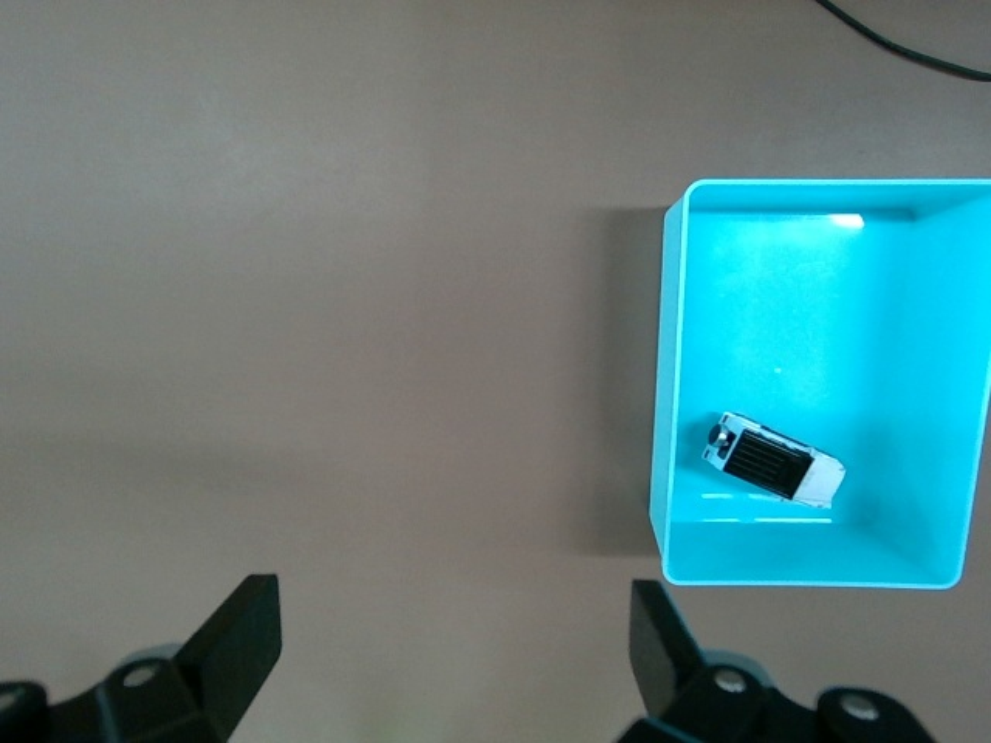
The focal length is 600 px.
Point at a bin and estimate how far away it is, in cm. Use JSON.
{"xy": [669, 386], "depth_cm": 46.1}
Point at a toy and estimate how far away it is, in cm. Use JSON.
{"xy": [771, 460], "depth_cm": 50.5}
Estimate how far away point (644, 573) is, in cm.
56.7
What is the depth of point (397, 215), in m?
0.51
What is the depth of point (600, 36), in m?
0.48
